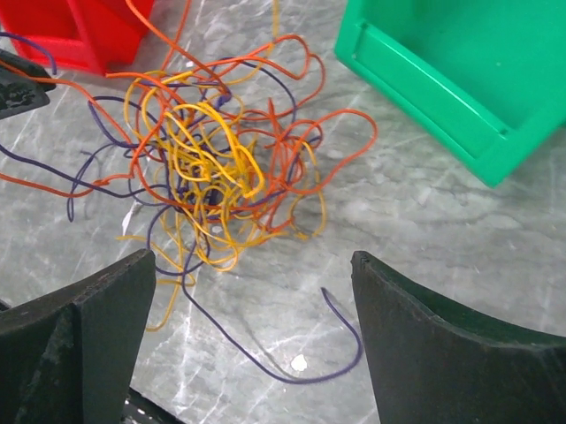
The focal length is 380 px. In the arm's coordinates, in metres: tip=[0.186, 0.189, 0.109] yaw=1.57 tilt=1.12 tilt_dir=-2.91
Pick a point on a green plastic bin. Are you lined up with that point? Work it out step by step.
Green plastic bin: pixel (500, 70)
Spot straight below the gripper: (328, 270)
Gap right in the image ≈ 0.106 m
Gap up in the image ≈ 0.110 m
Image right, in the arm's axes = (cos(yaw), sin(yaw)) = (cos(1.57), sin(1.57)) = (0.001, 1.000)
Image up, in the arm's axes = (-sin(yaw), cos(yaw)) = (-1.000, 0.001)
Move = gap right × image right + gap up × image up = 0.106 × (0.001, 1.000) + 0.110 × (-1.000, 0.001) = (-0.110, 0.106) m
New position = tip + move = (0.186, 0.189) + (-0.110, 0.106) = (0.076, 0.295) m
Distance to move = √((-0.110)² + 0.106²) = 0.153 m
Lined up (within 0.02 m)? 0.153 ≥ 0.02, so no
